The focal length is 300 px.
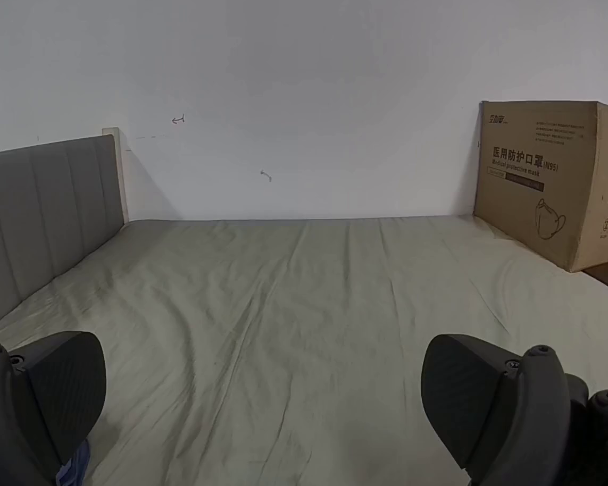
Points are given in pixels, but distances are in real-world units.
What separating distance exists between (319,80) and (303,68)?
0.239ft

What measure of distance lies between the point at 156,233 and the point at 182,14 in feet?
2.73

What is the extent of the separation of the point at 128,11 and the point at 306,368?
1312mm

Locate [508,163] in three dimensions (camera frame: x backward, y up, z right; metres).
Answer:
(-0.974, 0.265, 0.792)

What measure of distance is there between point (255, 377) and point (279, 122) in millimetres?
883

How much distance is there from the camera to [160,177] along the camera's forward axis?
107.1 cm

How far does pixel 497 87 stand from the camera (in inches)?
40.80

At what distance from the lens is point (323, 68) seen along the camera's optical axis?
38.25 inches

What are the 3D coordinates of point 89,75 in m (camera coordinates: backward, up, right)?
(-0.864, 0.646, -0.852)

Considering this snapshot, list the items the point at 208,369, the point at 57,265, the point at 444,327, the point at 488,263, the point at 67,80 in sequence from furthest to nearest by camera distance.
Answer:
the point at 67,80 → the point at 488,263 → the point at 57,265 → the point at 444,327 → the point at 208,369

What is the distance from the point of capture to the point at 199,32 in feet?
2.85

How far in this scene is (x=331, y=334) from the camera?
0.53 m

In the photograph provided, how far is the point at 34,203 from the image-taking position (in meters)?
0.54

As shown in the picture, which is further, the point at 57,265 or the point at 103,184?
the point at 103,184

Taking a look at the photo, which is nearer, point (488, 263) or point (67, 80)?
point (488, 263)

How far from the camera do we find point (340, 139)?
1081 millimetres

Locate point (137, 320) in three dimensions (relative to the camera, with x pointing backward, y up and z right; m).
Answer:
(-0.522, -0.163, -0.316)

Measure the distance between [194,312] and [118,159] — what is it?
0.81 metres

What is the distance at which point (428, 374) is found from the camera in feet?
0.31

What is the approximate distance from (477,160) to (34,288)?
1623mm

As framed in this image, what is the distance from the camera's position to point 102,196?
34.23 inches

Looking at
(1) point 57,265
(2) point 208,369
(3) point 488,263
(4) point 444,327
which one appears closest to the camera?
(2) point 208,369

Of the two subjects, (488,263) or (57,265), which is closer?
(57,265)
